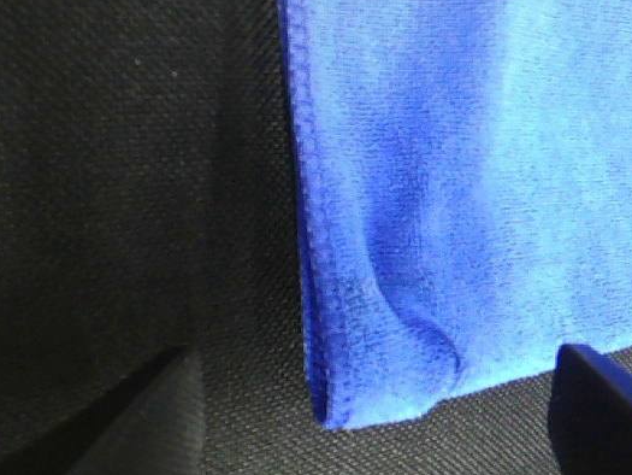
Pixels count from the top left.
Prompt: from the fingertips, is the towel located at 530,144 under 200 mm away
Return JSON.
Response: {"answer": true}

